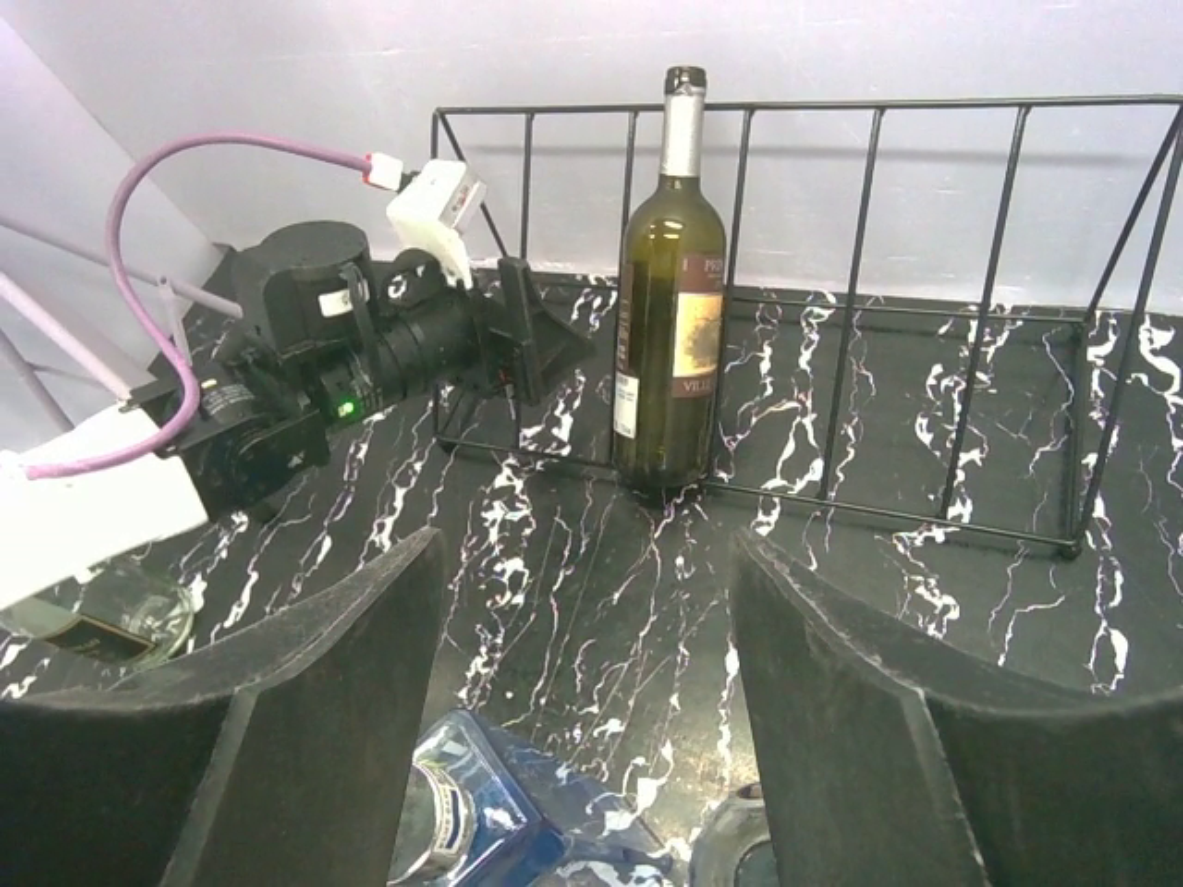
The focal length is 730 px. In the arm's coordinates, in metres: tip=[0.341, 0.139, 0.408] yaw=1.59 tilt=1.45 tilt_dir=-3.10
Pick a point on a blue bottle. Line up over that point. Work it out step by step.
Blue bottle: at (500, 814)
Where the gripper would land: (736, 805)
Error right in the image: about -0.058 m
Error up in the image: about -0.035 m
Image right, in the arm's axes = (cos(yaw), sin(yaw)) = (cos(1.59), sin(1.59)) = (-0.019, 1.000)
Image up, in the arm's axes = (-sin(yaw), cos(yaw)) = (-1.000, -0.019)
Move = error right * image right + error up * image up = -0.058 * (-0.019, 1.000) + (-0.035) * (-1.000, -0.019) = (0.036, -0.057) m
Target = tip + move = (0.341, 0.139) + (0.036, -0.057) = (0.377, 0.082) m
Length of the move = sqrt(0.036^2 + (-0.057)^2) = 0.067 m
Lined up to begin with (within 0.02 m)? 0.067 >= 0.02, so no
